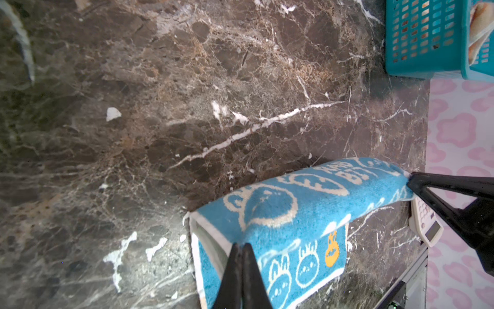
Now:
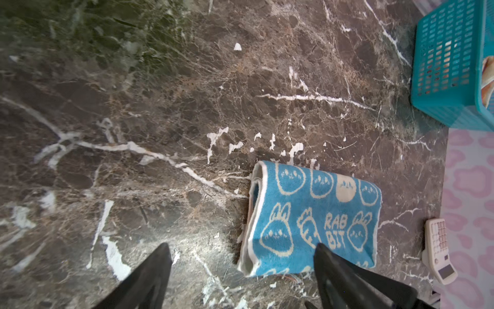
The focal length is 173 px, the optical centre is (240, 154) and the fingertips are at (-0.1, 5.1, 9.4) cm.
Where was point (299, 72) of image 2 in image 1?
[229, 103]
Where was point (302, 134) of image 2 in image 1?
[252, 179]
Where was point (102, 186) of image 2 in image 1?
out of view
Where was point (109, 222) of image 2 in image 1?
out of view
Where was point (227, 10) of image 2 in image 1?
[69, 63]
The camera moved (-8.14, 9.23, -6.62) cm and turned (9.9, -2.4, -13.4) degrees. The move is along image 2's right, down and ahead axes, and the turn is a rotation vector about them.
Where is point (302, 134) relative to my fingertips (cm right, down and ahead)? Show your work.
In image 1: (252, 179)
Lens distortion: small
Without the rotation = (252, 179) rotated by (-9.9, 2.4, 13.4) degrees = (250, 214)
Disparity in y = 214 − 134 = 80 px
Pixels from centre = 214 − 154 = 60 px
Depth = (focal length × move down − pixels from centre × move ahead) / disparity = (173 × 9.23 − 60 × (-6.62)) / 80 = (1596.79 − (-397.2)) / 80 = 1993.99 / 80 = 24.9 cm
Right of the camera ≈ 8.9 cm
Down from the camera ≈ -2.7 cm
Offset = (right, down, depth) − fingertips = (8.9, -2.7, 24.9) − (-0.1, 5.1, 9.4) = (9.0, -7.8, 15.5) cm
Between the fingers? no
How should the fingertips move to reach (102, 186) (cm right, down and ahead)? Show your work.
In image 1: out of view, so can't triangulate
Depth ≈ 15.1 cm
Right of the camera ≈ -12.1 cm
Down from the camera ≈ 2.6 cm
Offset = (right, down, depth) − fingertips = (-12.1, 2.6, 15.1) − (-0.1, 5.1, 9.4) = (-12.0, -2.5, 5.7) cm
Between the fingers? no
